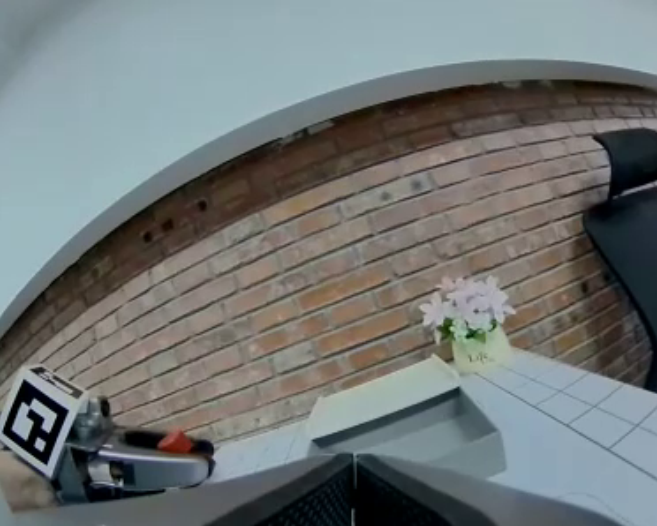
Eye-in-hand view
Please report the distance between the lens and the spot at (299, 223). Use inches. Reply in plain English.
The depth at the spot at (299, 223) is 26.4 in.
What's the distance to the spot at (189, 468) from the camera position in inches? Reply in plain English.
The image puts the spot at (189, 468) at a depth of 6.5 in.
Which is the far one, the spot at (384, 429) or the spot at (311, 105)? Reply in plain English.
Between the spot at (384, 429) and the spot at (311, 105), the one lying at greater depth is the spot at (311, 105).
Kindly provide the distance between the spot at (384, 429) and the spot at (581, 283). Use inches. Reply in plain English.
In the real scene, the spot at (384, 429) and the spot at (581, 283) are separated by 27.9 in, point to point.
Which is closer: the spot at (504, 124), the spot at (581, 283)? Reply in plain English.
Looking at the spot at (504, 124) and the spot at (581, 283), the camera sits closer to the spot at (581, 283).
